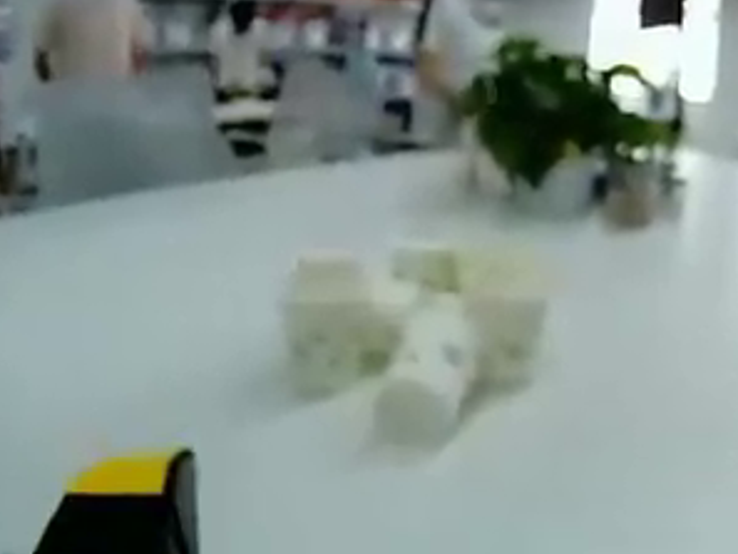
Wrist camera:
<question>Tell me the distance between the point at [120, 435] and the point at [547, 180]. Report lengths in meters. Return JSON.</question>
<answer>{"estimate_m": 0.758}</answer>
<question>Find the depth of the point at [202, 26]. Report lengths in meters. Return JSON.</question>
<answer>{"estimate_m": 4.528}</answer>
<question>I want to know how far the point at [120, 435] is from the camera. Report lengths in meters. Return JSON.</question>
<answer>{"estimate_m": 0.350}</answer>
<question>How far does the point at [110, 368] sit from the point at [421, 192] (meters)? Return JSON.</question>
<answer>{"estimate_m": 0.736}</answer>
